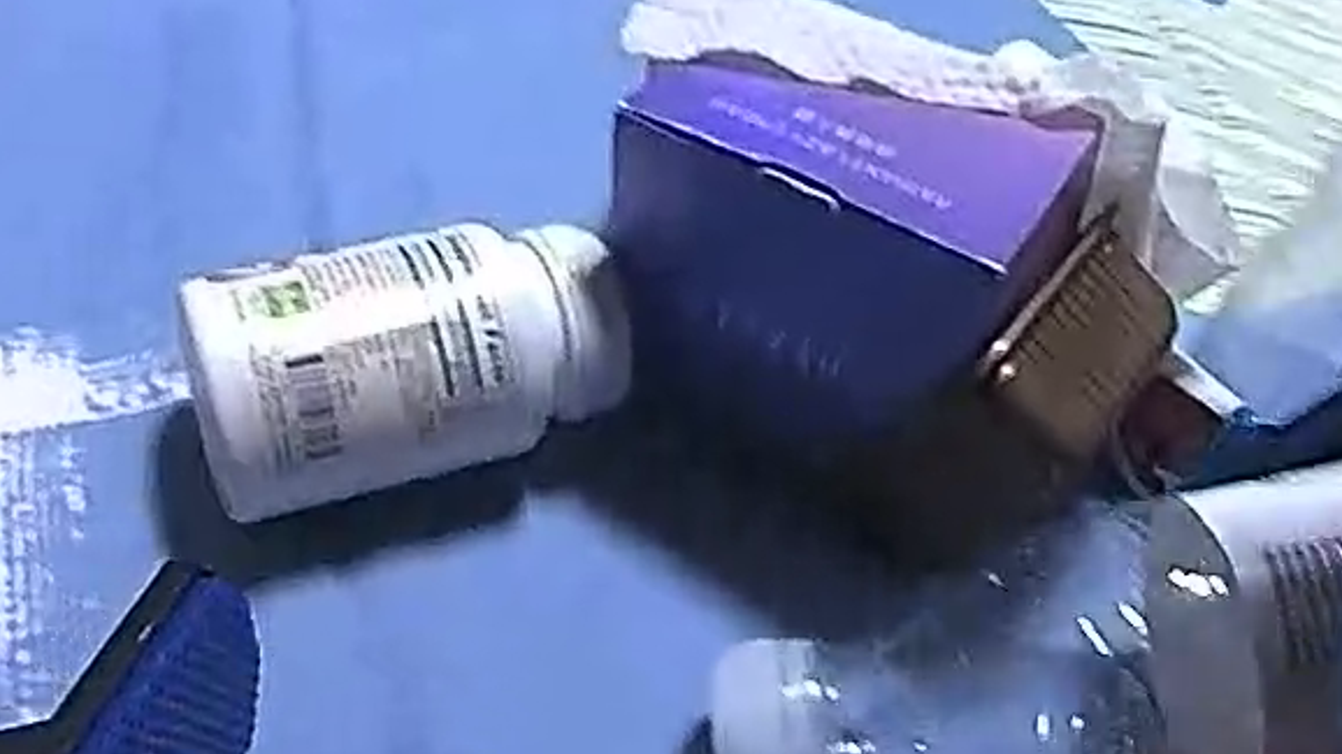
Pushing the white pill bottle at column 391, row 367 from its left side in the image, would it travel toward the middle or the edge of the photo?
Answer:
The middle
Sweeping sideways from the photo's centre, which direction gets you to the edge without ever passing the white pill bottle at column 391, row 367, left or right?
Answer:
Right
